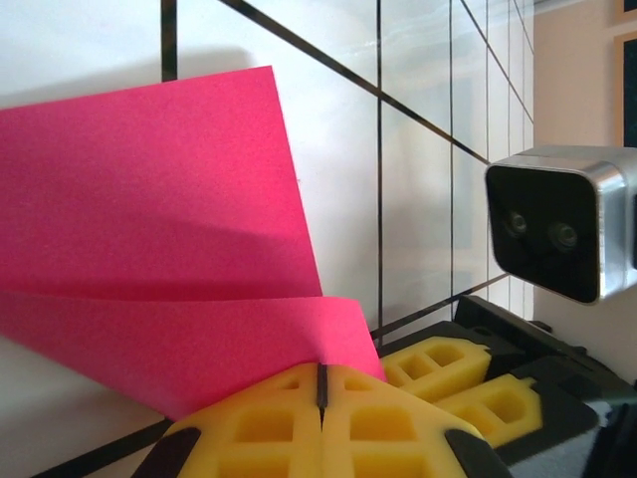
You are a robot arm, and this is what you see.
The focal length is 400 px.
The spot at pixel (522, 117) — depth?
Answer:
48.0 centimetres
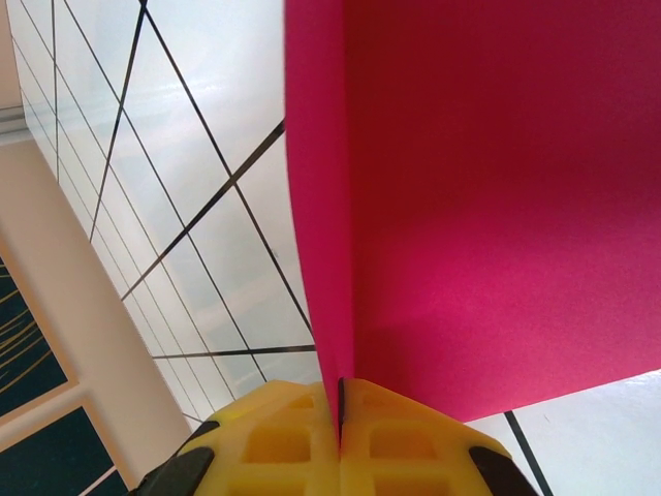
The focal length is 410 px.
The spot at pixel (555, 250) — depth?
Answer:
10.5 centimetres
